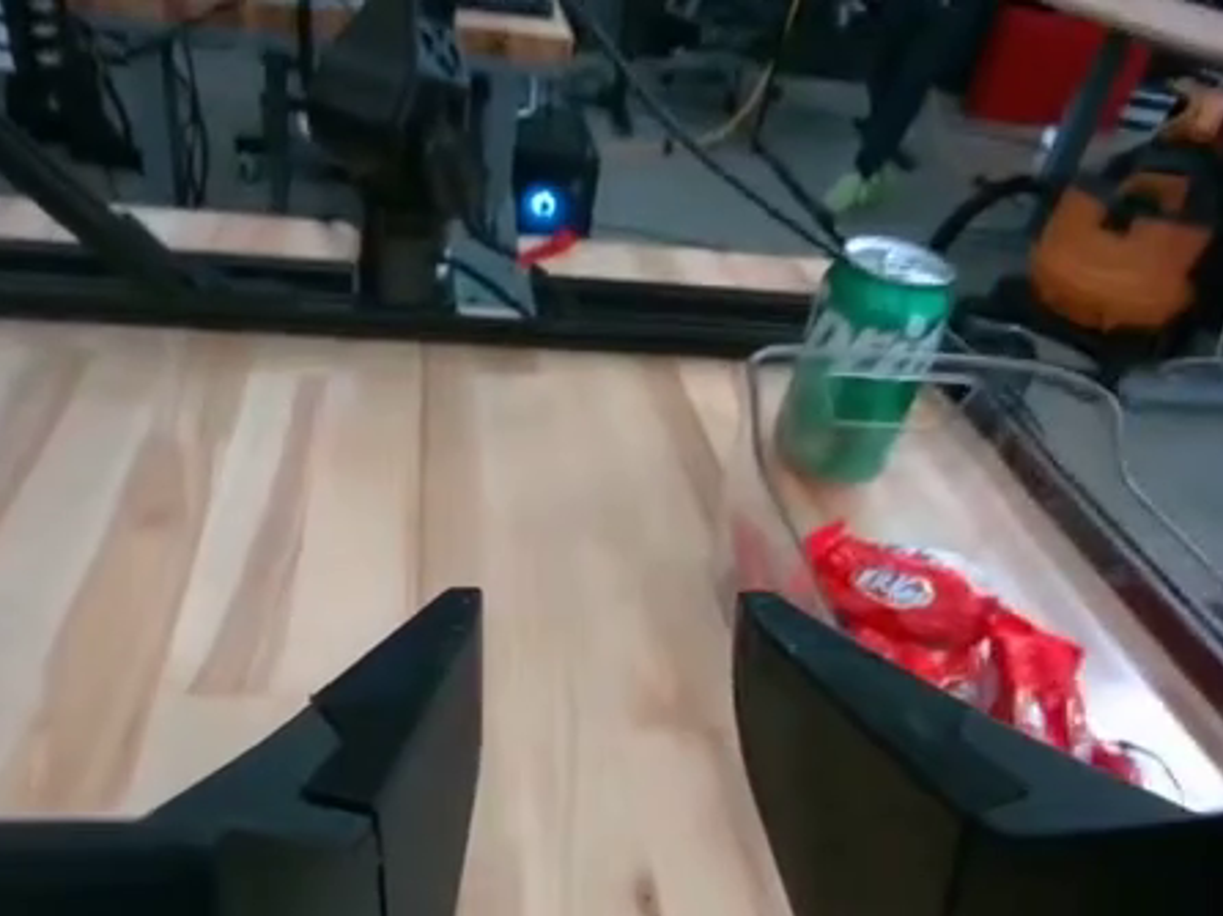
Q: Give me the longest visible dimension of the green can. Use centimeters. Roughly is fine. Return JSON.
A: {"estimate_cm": 13}
